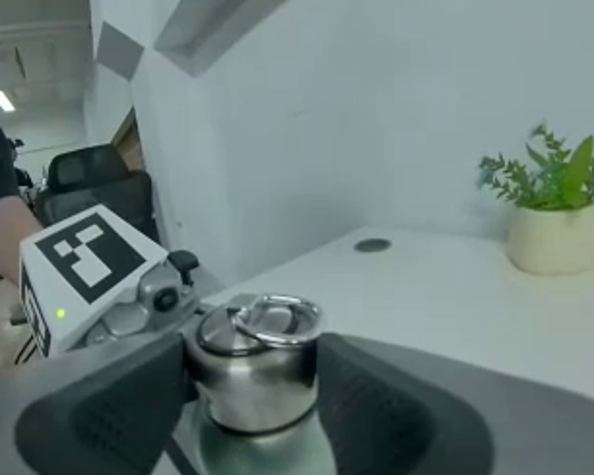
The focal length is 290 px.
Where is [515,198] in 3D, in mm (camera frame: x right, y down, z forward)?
(293, -42, 354)

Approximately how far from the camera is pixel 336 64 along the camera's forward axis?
22.28 inches

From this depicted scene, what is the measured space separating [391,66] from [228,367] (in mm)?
567

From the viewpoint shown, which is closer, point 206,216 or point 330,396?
point 330,396

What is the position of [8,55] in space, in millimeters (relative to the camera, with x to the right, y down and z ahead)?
(-3176, -1961, 1882)

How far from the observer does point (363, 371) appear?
0.090 metres

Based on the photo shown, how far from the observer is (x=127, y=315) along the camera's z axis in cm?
15.9

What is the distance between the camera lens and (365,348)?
0.338ft

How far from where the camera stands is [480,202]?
18.44 inches

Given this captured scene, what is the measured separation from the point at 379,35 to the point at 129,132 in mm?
2130

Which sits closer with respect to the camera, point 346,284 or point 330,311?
point 330,311

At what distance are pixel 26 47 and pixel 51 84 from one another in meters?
0.882

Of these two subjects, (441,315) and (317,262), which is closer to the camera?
(441,315)

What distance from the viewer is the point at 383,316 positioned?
1.125 ft

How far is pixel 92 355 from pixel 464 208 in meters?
0.556

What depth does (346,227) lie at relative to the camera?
719 millimetres

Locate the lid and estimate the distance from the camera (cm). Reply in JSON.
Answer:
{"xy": [253, 367], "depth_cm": 10.5}

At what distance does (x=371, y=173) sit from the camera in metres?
0.613
